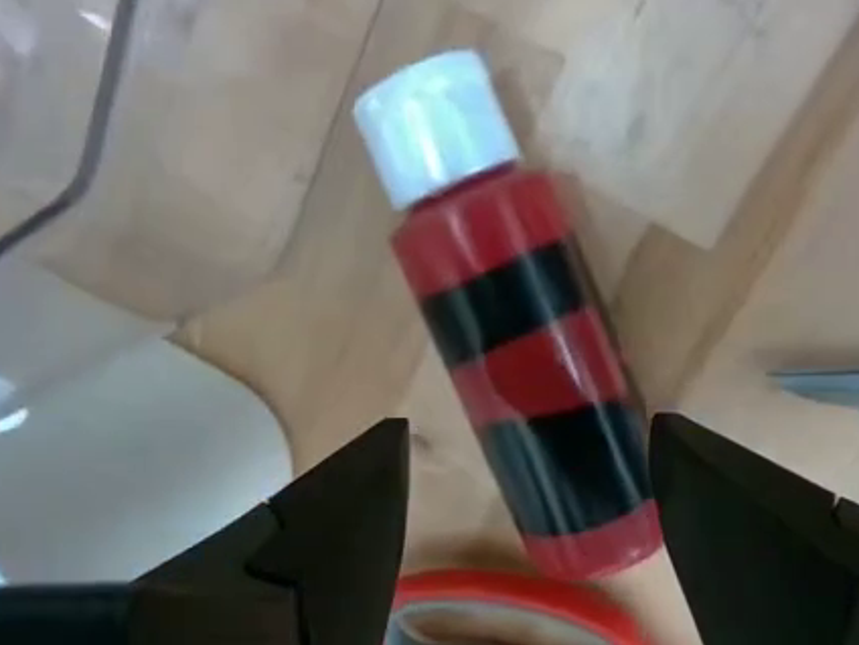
Q: How far away is the red paint bottle from the hand's fingertips (m)? Answer in a sentence.
A: That's about 0.02 m.
